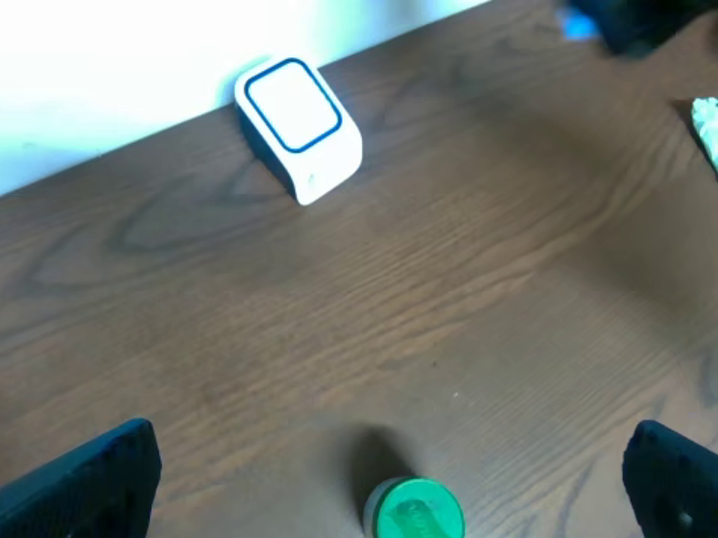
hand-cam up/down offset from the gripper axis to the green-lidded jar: Down 24.0 centimetres.
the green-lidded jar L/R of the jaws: Right.
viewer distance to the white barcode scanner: 48.0 centimetres.
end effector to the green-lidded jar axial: 17.4 centimetres.
